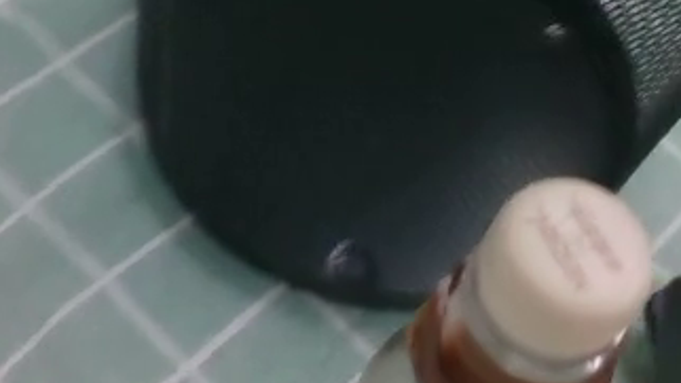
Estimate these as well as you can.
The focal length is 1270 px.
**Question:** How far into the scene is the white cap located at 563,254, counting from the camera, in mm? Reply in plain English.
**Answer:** The distance between the lens and the white cap located at 563,254 is 245 mm.

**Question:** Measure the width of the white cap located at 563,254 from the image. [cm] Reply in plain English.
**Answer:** The white cap located at 563,254 measures 3.1 cm across.

